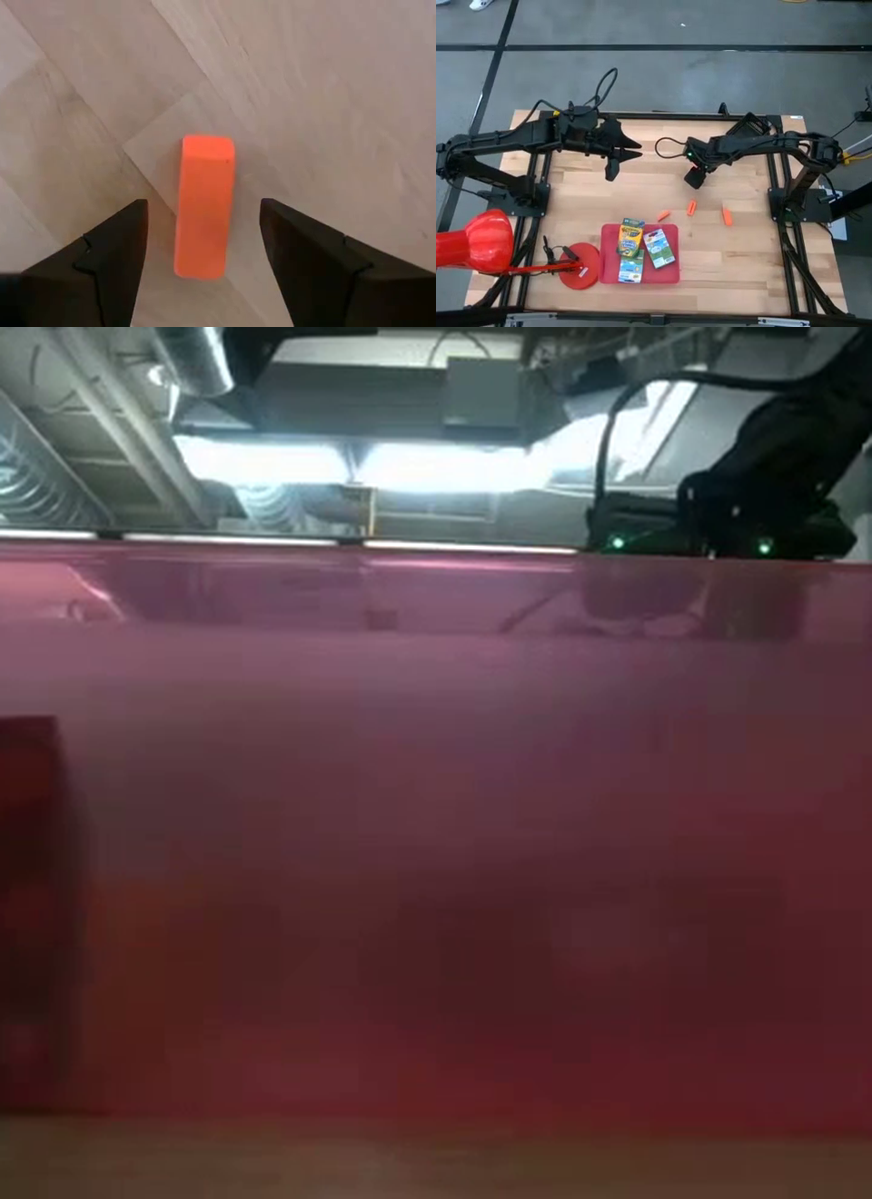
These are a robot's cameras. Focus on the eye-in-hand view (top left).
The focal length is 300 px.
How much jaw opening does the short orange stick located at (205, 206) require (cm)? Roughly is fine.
Maybe 2 centimeters.
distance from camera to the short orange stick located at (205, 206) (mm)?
It's roughly 117 millimeters from the lens.
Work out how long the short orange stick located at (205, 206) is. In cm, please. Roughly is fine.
It's about 6 centimeters long.
